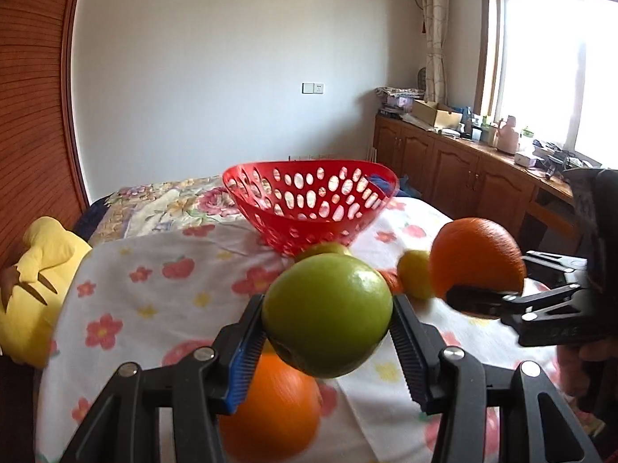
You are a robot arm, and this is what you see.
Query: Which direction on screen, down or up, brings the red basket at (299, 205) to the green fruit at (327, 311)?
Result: down
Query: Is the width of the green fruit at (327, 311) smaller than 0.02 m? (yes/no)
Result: no
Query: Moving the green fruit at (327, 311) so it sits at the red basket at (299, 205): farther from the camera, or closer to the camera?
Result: farther
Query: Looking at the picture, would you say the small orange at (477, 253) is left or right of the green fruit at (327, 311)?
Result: right
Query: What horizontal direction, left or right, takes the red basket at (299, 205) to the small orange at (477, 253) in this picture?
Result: right
